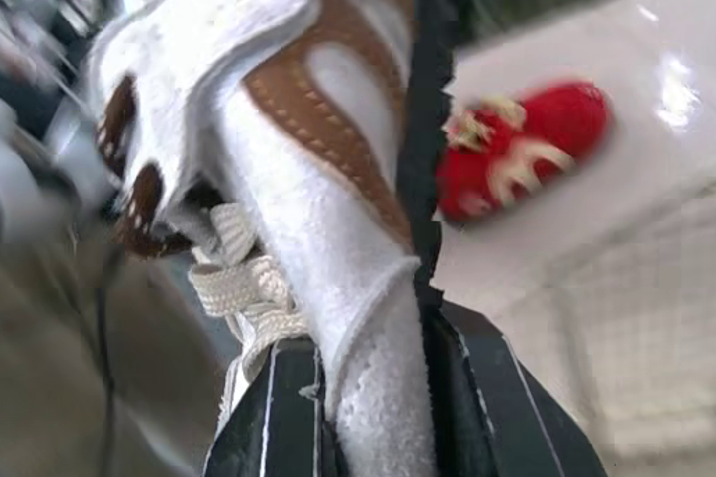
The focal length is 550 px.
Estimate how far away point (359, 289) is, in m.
0.065
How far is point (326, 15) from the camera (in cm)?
7.9
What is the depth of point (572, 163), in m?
0.387
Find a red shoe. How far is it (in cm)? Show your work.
Pixel: (509, 146)
Edge pixels: (505, 100), (537, 190)
Apparent size = sqrt((537 - 505)**2 + (190 - 100)**2) = 96 px
Real size ~ 7.0 cm
Distance from the camera = focal length * real size / apparent size = 550 * 7.0 / 96 = 40.1 cm
